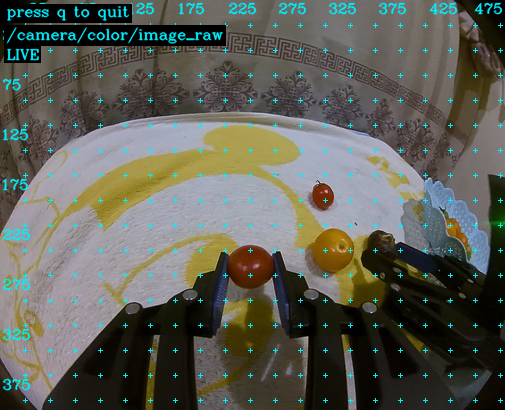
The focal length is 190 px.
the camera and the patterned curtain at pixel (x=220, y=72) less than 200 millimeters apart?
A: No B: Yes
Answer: A: No
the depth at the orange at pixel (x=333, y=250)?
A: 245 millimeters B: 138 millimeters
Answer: B: 138 millimeters
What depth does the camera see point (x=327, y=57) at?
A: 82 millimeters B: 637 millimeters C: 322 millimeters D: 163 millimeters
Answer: C: 322 millimeters
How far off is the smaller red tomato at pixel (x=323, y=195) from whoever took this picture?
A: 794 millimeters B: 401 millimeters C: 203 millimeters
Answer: C: 203 millimeters
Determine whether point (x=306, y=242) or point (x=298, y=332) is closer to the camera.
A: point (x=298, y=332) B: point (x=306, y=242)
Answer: A: point (x=298, y=332)
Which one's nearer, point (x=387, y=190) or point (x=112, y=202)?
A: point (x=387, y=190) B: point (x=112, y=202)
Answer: B: point (x=112, y=202)
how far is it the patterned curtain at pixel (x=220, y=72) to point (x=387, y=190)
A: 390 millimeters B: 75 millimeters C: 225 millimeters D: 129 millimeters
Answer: A: 390 millimeters
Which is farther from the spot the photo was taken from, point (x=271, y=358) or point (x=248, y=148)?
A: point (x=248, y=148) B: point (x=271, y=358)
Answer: A: point (x=248, y=148)
